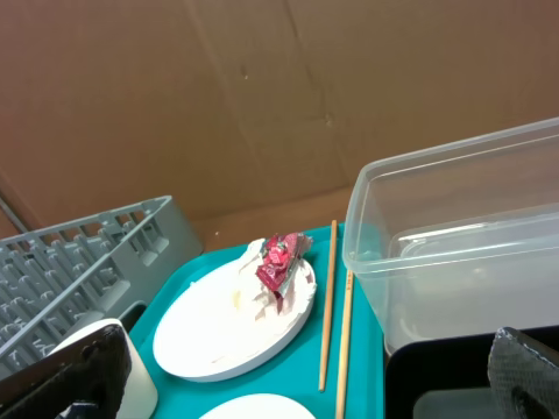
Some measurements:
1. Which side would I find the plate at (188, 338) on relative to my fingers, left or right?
Going by the photo, left.
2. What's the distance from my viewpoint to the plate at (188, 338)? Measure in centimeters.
Close to 40.6 centimeters.
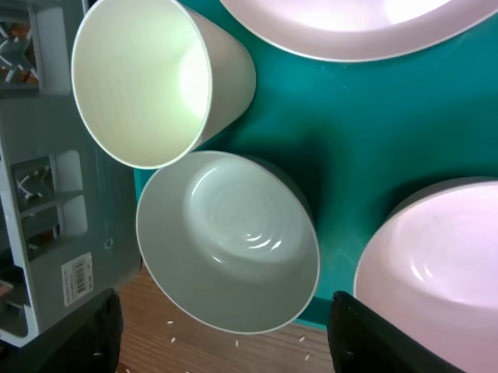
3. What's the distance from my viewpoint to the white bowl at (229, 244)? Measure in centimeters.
Close to 25.1 centimeters.
